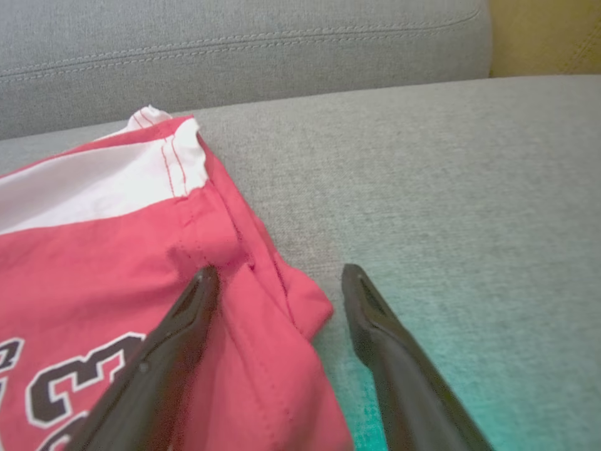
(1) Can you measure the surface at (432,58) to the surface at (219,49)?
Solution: 18.7 centimetres
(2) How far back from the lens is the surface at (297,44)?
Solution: 27.3 centimetres
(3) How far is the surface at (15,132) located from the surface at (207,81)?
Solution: 19.7 centimetres
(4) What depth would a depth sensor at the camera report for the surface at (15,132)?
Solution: 27.7 centimetres
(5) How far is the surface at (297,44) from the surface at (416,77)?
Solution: 10.9 centimetres
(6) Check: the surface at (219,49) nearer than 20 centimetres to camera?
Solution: no
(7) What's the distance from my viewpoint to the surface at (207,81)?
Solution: 27.6 centimetres
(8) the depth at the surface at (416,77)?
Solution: 29.3 centimetres
